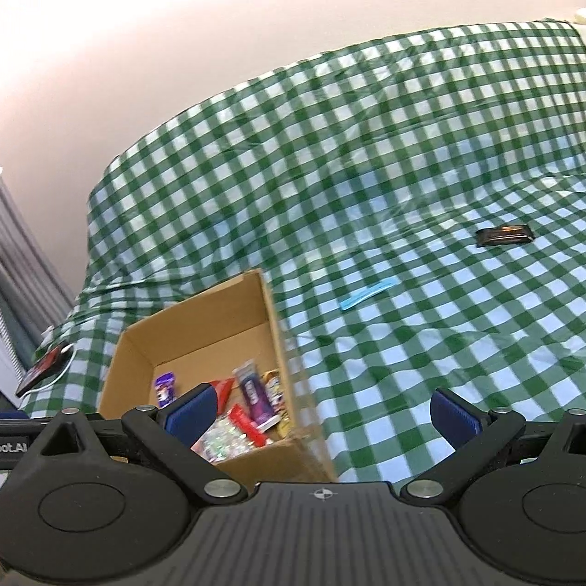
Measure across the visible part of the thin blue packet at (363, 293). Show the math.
Actual span ≈ 11.8 cm
Opposite edges: (339, 306), (396, 278)
Span in pixels = √((396 - 339)² + (306 - 278)²) = 64 px
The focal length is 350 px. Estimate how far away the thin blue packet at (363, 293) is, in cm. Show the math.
Depth = focal length · actual span / span in pixels = 350 · 11.8 / 64 = 64.5 cm
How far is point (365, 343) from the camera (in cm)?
52.4
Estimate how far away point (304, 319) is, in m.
0.626
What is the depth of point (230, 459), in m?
0.281
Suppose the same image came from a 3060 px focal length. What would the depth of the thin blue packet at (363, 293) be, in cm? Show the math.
Depth = focal length · actual span / span in pixels = 3060 · 11.8 / 64 = 564.2 cm
